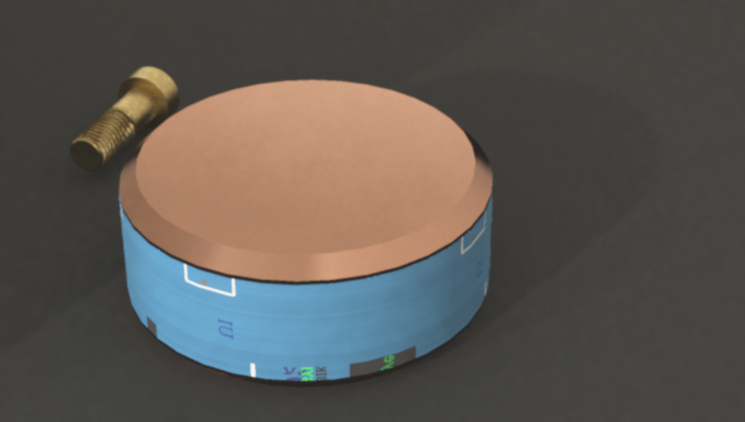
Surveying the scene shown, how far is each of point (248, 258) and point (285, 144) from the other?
0.04m

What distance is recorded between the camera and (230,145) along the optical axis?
1.319 ft

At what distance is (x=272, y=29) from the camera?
0.53 metres

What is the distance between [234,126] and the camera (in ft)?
1.34

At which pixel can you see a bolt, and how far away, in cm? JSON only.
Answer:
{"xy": [126, 117], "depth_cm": 46.2}

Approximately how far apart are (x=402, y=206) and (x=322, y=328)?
0.03 meters

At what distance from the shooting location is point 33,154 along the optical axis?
46.8 cm

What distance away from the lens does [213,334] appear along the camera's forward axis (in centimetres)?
37.6

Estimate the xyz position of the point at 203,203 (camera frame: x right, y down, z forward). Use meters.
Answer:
(-0.037, -0.002, 0.381)

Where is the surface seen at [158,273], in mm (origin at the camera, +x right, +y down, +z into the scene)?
(-46, 14, 378)

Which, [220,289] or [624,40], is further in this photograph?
[624,40]

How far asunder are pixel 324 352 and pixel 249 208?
0.116 ft

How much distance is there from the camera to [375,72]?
0.51m

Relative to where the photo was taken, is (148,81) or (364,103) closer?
(364,103)

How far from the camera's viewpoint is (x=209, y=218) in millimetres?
376

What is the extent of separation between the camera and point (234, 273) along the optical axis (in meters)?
0.36

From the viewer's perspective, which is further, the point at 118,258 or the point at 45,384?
the point at 118,258
